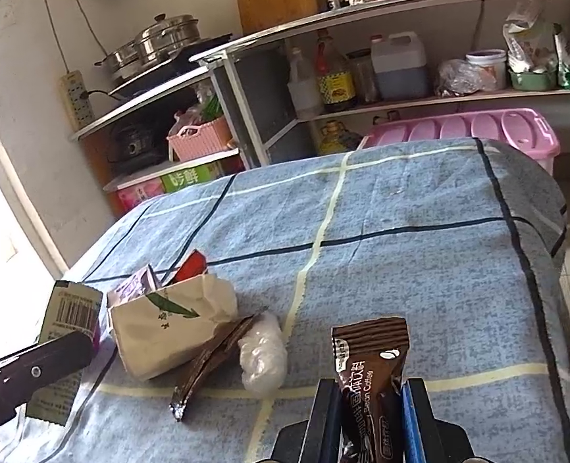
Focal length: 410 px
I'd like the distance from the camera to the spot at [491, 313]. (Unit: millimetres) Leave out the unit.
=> 210
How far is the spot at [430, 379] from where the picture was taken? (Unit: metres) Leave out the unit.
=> 0.19
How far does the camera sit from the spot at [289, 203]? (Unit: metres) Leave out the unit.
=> 0.45
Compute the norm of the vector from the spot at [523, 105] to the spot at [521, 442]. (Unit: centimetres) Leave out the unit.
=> 127
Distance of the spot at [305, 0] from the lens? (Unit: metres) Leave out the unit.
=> 1.24
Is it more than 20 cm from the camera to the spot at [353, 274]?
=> yes
